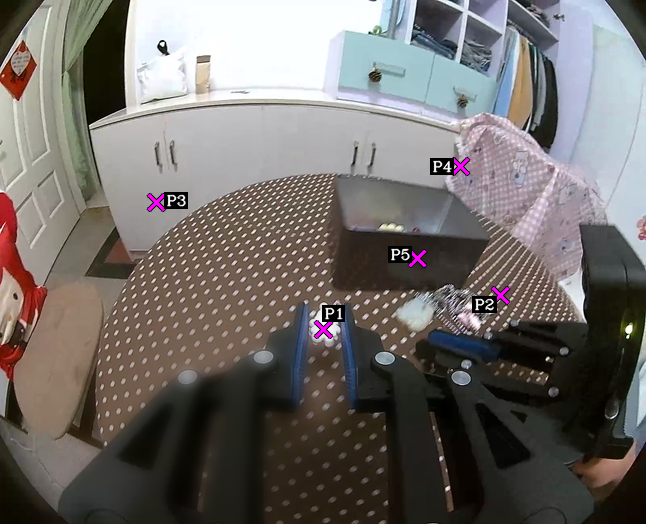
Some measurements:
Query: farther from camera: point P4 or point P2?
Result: point P4
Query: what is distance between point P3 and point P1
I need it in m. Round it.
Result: 1.05 m
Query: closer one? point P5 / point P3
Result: point P5
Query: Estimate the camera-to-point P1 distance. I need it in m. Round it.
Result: 0.12 m
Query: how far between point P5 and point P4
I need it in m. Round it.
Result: 0.92 m
